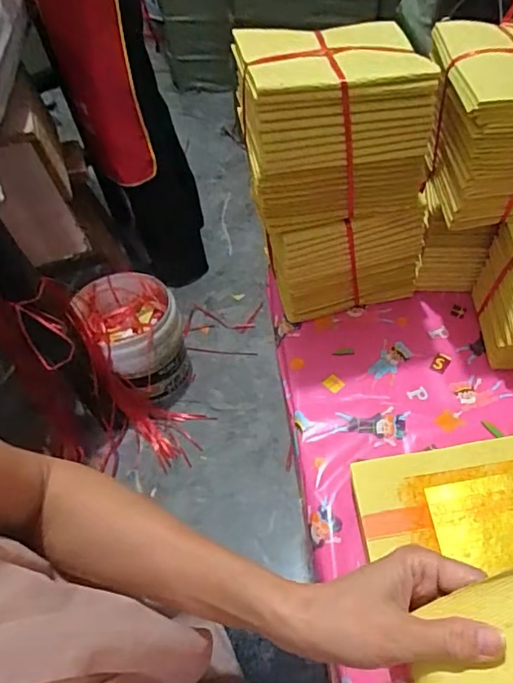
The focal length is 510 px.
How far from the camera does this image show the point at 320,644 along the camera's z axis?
0.277 m

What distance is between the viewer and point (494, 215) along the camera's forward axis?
1.556ft

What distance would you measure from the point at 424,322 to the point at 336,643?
1.333 feet

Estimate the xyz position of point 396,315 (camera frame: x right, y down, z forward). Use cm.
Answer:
(18.2, -2.9, 60.6)

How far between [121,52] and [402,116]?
3.847ft

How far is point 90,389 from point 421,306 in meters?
0.980

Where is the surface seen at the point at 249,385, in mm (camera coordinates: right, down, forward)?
(12, 134, 1486)

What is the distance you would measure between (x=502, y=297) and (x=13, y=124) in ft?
3.456

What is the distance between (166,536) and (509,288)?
15.50 inches

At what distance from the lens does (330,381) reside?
1.850ft

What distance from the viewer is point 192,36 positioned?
236.3 centimetres

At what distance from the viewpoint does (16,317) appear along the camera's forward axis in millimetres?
1091

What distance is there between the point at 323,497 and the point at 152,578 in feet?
0.590

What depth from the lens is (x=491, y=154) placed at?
42.4 centimetres

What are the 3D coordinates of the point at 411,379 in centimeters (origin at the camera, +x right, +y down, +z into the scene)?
(18.3, 4.5, 54.9)

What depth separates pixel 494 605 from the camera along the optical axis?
259 mm

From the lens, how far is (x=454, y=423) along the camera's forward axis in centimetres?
50.2

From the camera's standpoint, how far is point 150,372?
141.0cm
